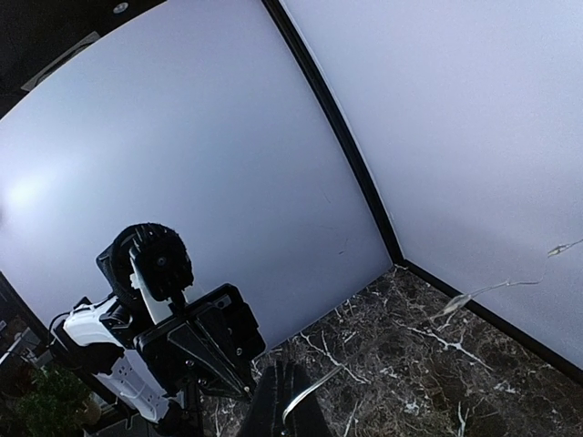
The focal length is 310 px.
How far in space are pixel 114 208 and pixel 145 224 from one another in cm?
56.6

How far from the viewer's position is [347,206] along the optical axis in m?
0.852

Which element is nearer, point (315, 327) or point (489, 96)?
point (489, 96)

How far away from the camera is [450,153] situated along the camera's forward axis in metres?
0.475

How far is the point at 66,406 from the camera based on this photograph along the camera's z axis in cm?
70.1

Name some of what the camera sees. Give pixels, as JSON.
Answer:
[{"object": "thin wire", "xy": [458, 299]}]

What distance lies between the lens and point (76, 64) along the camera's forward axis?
0.567m

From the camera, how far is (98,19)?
2.003m

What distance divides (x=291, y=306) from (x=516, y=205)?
0.657 m

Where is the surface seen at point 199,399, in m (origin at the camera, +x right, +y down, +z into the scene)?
(-0.238, 0.516, 0.772)

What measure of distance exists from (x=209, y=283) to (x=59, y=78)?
654 millimetres

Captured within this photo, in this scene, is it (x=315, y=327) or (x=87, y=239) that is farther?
(x=315, y=327)

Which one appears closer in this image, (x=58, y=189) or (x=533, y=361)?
(x=533, y=361)

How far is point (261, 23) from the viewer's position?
2.193 ft

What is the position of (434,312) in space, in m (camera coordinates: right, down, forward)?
(0.356, 0.220, 0.655)

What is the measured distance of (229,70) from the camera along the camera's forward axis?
2.231 ft

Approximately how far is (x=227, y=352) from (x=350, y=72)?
1.978 ft

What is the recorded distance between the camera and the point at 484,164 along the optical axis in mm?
410
